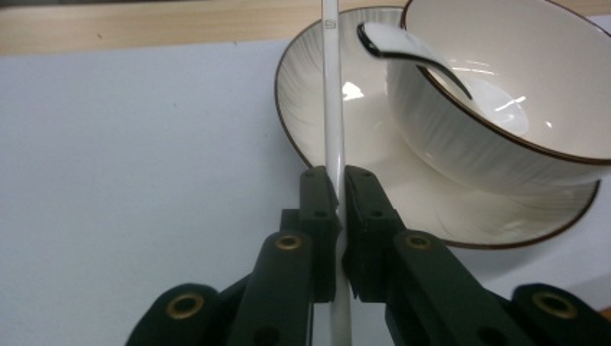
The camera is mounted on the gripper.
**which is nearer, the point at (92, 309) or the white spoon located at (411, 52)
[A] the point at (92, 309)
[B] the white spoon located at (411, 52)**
[B]

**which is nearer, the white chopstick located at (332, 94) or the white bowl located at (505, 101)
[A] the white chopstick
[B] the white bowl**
[A]

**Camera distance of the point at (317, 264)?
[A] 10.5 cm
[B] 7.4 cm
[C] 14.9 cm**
[B]

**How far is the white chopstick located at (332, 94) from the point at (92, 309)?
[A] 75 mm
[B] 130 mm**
[B]

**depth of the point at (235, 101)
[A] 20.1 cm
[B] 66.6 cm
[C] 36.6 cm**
[A]

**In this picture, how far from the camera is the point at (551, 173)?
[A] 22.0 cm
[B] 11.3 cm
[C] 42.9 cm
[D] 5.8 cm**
[B]

